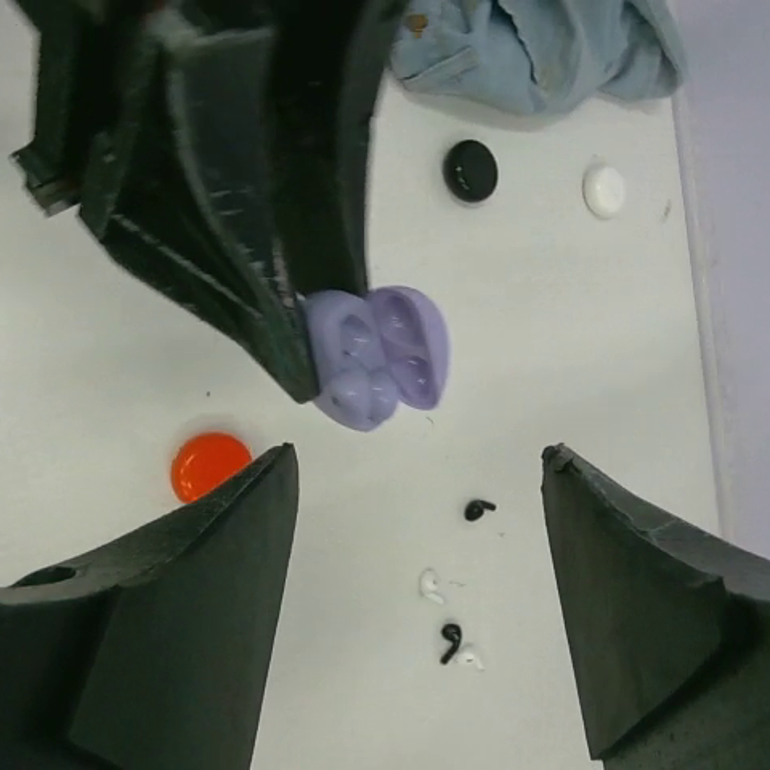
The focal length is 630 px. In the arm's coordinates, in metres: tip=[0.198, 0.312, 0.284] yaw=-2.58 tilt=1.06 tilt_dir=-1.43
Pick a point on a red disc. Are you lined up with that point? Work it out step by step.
Red disc: pixel (209, 457)
Where the gripper would land if it went straight down: (151, 427)
Gap right in the picture ≈ 0.029 m
Gap up in the picture ≈ -0.018 m
Picture right, in the arm's axes = (cos(yaw), sin(yaw)) = (cos(-2.58), sin(-2.58)) = (-0.846, -0.533)
Picture up, in the arm's axes = (-sin(yaw), cos(yaw)) = (0.533, -0.846)
Move = gap right × picture right + gap up × picture up = 0.029 × (-0.846, -0.533) + (-0.018) × (0.533, -0.846) = (-0.034, 0.000) m
Target = tip + move = (0.198, 0.312) + (-0.034, 0.000) = (0.164, 0.312) m
Distance to move = √((-0.034)² + 0.000²) = 0.034 m
Lined up (within 0.02 m)? 0.034 ≥ 0.02, so no
